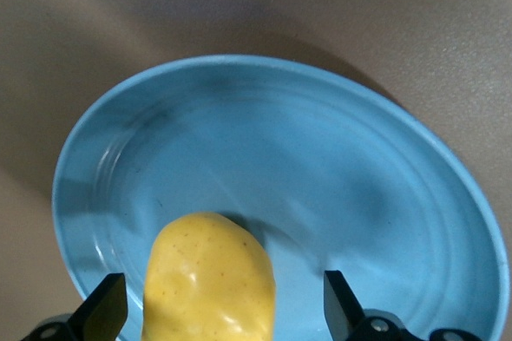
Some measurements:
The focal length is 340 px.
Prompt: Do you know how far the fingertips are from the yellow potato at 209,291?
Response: Around 0.038 meters to the yellow potato at 209,291.

